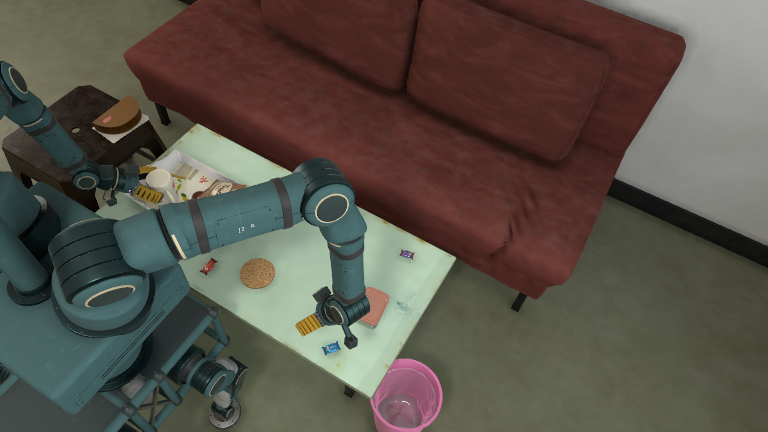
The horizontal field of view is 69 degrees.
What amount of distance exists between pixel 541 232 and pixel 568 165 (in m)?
0.358

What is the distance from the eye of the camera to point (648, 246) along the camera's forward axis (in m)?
2.196

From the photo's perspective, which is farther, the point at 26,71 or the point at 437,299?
the point at 26,71

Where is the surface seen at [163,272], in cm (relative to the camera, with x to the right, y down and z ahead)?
(-40.8, 10.5, 104.3)

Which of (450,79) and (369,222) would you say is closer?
(369,222)

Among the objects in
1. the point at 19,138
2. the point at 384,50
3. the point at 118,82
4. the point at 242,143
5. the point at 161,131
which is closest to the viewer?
the point at 19,138

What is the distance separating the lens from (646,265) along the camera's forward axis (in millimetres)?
2144

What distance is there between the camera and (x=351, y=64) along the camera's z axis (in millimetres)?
2111

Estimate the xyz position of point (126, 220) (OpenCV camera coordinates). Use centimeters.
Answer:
(-38.6, 0.7, 84.4)

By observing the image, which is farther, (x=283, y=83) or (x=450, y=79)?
(x=283, y=83)

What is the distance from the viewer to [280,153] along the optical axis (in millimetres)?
2042

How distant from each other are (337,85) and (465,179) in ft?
2.063

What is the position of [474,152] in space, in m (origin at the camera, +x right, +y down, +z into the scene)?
(0.315, -0.221, 1.961)

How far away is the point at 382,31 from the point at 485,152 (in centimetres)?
55.5

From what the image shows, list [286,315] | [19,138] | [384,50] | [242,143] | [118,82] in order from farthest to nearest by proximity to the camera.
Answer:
[118,82]
[242,143]
[384,50]
[19,138]
[286,315]

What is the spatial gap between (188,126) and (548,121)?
148.5cm

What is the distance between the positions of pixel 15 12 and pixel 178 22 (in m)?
1.145

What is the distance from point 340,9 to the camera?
2.007 m

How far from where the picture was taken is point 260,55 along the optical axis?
2181 millimetres

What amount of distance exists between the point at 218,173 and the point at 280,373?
67.0 centimetres

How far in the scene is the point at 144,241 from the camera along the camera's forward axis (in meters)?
0.830

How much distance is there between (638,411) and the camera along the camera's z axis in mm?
1814

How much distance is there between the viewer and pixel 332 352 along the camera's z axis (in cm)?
149.7
